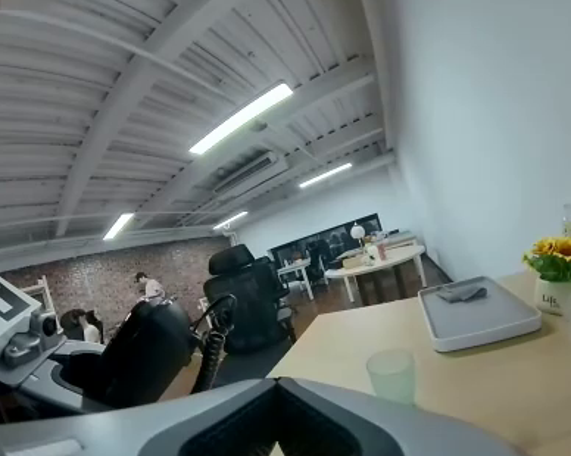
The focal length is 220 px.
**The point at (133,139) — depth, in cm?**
247 centimetres

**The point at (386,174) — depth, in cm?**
479 centimetres

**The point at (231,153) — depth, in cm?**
314 centimetres

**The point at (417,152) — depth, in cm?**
251 centimetres

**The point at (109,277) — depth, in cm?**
391 centimetres

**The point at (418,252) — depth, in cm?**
175 centimetres

